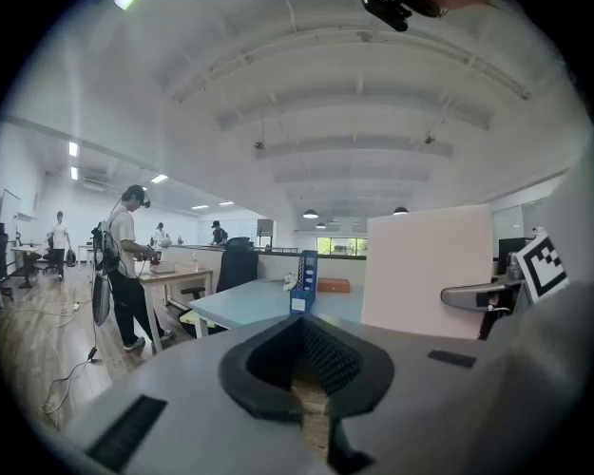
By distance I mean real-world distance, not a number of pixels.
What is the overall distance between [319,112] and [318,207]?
4.211m

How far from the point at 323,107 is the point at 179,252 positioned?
3.458 metres

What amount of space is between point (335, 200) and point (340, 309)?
5405 mm

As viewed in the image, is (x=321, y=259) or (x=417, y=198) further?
(x=417, y=198)

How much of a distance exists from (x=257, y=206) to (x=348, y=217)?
4.035 m

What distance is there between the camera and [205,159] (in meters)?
2.534

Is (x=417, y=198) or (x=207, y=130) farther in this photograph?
(x=417, y=198)

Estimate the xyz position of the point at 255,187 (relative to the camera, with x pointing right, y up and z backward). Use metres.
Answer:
(-1.283, 1.534, -4.188)

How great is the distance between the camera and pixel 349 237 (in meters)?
6.222

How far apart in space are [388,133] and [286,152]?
8.414ft

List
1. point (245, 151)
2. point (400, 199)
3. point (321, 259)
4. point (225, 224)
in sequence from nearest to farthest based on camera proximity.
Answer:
point (321, 259), point (245, 151), point (400, 199), point (225, 224)

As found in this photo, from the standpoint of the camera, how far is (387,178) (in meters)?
3.807

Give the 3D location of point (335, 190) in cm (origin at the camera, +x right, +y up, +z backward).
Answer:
(139.8, 174.1, -505.4)

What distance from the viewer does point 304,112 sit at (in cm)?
227.7

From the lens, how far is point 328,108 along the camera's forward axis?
213.5cm

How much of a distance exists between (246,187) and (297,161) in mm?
1660

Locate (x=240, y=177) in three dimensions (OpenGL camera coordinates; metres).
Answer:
(-1.518, 1.637, -3.586)

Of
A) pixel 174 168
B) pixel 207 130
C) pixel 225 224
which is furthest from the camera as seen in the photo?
pixel 225 224

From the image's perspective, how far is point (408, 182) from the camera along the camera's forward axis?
12.577 ft

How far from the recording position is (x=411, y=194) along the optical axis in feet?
14.229

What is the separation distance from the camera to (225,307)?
653 millimetres

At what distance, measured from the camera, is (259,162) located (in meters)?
4.027

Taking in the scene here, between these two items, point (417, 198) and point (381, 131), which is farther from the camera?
point (417, 198)
